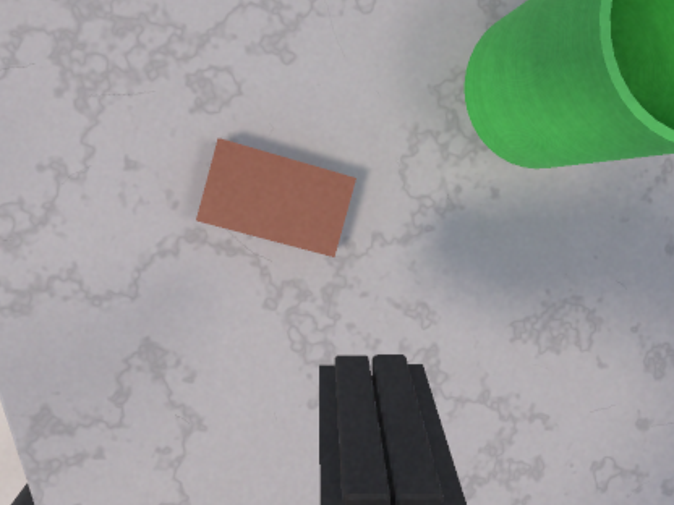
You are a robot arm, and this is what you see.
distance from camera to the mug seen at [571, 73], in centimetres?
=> approximately 15.3 centimetres
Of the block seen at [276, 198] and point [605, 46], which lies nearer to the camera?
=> point [605, 46]
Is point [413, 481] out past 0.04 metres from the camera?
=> yes
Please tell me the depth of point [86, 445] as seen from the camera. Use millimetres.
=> approximately 203 millimetres
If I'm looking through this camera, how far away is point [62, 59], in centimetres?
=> approximately 19.0 centimetres
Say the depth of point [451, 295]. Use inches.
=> approximately 8.9 inches
